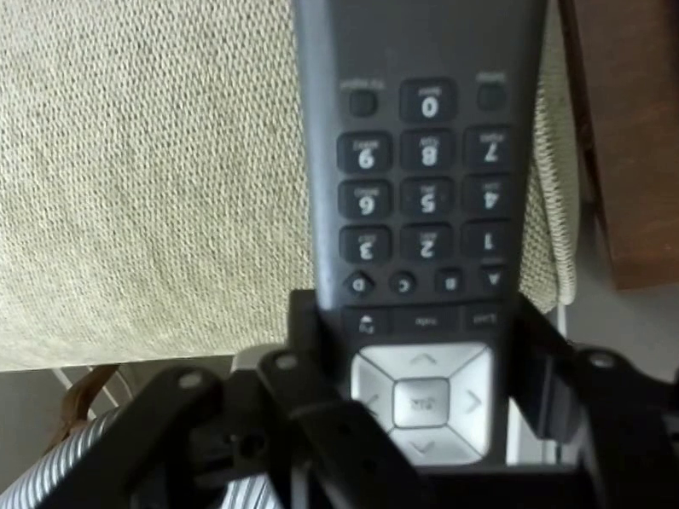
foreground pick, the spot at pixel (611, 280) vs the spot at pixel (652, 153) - The spot at pixel (652, 153)
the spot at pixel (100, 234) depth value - 12 inches
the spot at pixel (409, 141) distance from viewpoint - 5 inches
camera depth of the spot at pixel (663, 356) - 18 inches
